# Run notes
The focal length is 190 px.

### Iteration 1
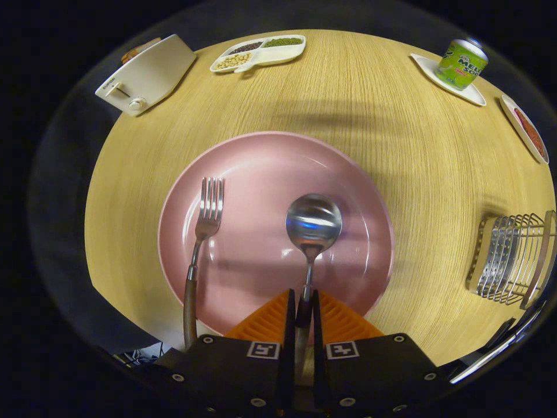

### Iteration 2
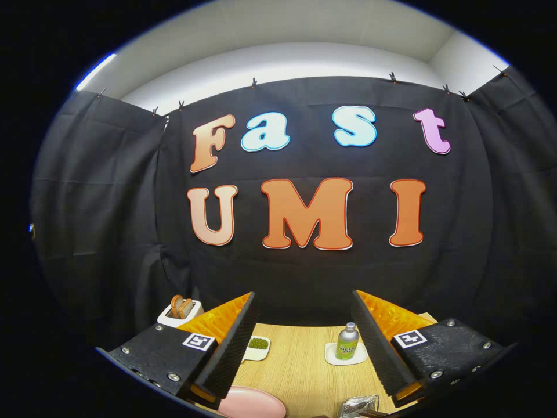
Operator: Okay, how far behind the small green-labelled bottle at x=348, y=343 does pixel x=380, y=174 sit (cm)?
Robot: 28.8 centimetres.
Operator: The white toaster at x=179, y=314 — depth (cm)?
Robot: 47.6 centimetres.
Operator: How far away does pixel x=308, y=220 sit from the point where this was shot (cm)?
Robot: 73.3 centimetres.
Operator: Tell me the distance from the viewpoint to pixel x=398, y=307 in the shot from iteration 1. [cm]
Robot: 13.7 centimetres.
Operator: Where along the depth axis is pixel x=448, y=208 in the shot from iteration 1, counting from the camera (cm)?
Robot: 13.9 centimetres.
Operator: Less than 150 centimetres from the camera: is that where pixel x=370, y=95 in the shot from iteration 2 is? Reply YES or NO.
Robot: YES.
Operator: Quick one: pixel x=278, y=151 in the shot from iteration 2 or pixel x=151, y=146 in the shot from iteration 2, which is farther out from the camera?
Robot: Pixel x=151, y=146 in the shot from iteration 2.
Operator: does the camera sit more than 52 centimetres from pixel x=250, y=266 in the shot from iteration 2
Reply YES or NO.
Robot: YES.
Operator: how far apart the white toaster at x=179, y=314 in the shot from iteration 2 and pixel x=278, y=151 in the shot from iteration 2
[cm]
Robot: 80.1 centimetres.
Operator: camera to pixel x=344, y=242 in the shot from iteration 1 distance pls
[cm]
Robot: 15.1 centimetres.
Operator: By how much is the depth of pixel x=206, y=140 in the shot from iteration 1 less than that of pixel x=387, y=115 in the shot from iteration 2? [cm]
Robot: 44.0 centimetres.
